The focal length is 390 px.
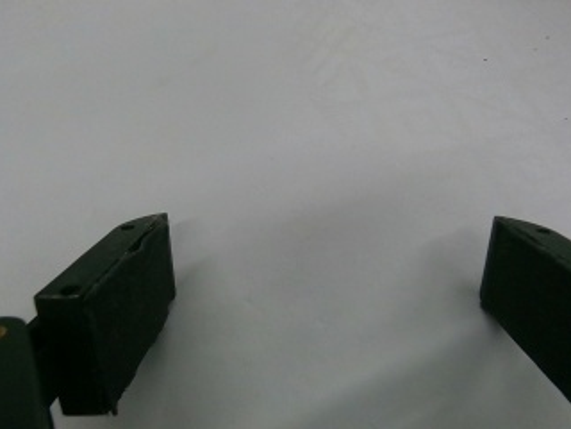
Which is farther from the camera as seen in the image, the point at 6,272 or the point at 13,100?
the point at 13,100

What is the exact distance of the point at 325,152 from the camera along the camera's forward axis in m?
0.130

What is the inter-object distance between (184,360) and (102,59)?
12.0 cm

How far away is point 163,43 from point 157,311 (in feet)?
0.380

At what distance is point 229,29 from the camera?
0.159 m

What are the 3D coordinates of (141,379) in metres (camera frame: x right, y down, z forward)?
(-0.036, 0.042, 0.098)

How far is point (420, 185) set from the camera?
12.3 centimetres

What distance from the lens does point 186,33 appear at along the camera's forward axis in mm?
158

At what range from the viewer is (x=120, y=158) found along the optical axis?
0.426 feet

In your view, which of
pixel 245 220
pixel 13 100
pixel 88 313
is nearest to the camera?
pixel 88 313

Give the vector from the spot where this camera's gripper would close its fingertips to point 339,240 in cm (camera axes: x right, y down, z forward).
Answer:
(0.5, 0.0, 0.2)

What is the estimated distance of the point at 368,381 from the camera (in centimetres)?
9.7

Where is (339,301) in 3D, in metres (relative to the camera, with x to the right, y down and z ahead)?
(0.015, 0.024, 0.106)

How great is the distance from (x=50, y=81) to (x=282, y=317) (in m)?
0.125

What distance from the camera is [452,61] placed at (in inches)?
5.88

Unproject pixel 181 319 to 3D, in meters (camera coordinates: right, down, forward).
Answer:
(-0.028, 0.028, 0.105)

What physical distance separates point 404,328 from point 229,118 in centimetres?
8.9

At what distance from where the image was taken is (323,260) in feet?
0.368

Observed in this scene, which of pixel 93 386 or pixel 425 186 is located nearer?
pixel 93 386

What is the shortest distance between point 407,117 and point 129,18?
4.81 inches

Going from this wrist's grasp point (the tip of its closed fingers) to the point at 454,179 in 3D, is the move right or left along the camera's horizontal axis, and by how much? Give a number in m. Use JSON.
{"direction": "right", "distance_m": 0.044}

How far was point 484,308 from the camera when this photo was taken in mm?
105

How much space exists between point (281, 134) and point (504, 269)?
80 mm

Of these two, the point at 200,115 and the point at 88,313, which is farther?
the point at 200,115

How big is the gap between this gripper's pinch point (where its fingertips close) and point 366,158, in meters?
0.034

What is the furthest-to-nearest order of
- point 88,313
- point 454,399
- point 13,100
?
1. point 13,100
2. point 454,399
3. point 88,313

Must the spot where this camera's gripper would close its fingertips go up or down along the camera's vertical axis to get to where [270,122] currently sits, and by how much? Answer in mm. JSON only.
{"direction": "up", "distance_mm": 40}
